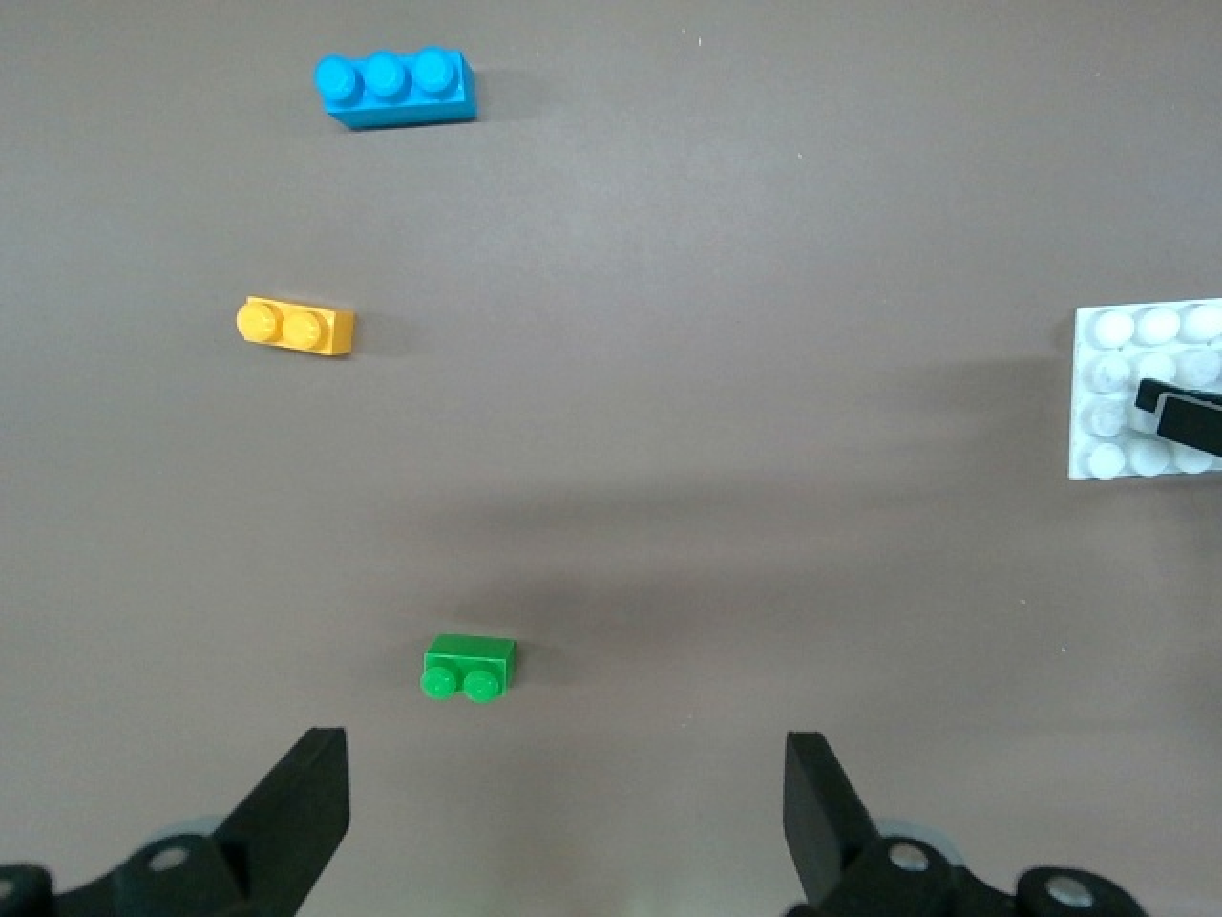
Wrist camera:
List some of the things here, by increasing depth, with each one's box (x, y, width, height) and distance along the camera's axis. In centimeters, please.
1. blue toy brick: [315, 48, 162, 82]; 46.9 cm
2. yellow toy brick: [237, 298, 118, 57]; 50.1 cm
3. green toy brick: [420, 634, 96, 69]; 55.4 cm

